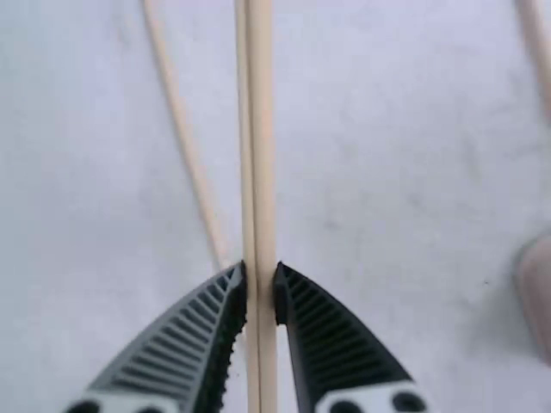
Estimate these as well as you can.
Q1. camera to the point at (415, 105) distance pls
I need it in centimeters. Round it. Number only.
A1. 19

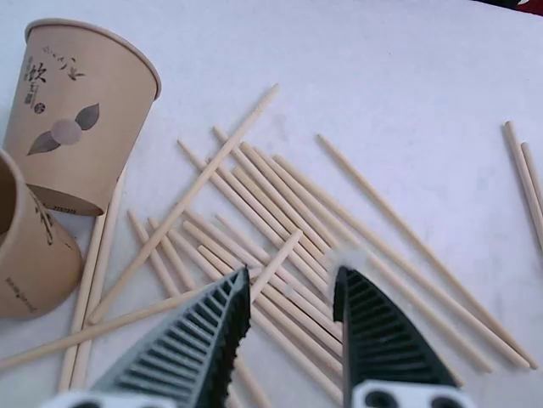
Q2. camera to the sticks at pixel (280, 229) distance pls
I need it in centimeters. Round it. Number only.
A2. 21

